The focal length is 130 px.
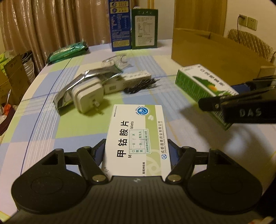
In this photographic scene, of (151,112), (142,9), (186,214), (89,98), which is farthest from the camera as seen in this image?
(142,9)

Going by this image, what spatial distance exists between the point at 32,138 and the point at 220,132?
1.224ft

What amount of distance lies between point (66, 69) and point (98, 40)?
870 millimetres

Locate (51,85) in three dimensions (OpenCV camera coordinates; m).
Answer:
(-0.266, -0.076, 0.334)

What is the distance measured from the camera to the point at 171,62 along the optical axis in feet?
1.418

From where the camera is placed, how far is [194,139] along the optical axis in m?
0.201

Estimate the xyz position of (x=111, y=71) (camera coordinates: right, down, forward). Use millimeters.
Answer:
(-55, -83, 265)

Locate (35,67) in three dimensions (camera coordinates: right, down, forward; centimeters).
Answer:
(-103.1, -43.2, 95.7)

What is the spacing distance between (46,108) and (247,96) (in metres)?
0.367

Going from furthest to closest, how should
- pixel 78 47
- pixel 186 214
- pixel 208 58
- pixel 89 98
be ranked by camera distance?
1. pixel 78 47
2. pixel 208 58
3. pixel 89 98
4. pixel 186 214

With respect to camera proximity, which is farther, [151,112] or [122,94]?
[122,94]

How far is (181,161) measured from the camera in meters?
0.076

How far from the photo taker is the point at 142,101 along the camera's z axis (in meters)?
0.274

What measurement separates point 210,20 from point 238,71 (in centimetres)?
71.4

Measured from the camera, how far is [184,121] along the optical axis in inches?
9.01

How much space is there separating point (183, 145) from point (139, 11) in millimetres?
512

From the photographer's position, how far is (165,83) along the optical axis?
32.6 cm

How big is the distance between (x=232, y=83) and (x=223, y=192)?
0.297m

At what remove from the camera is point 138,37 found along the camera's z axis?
49.5 cm

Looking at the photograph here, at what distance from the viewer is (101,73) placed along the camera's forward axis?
25.6 centimetres

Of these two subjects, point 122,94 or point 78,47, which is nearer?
point 122,94

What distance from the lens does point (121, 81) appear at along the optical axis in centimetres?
28.7
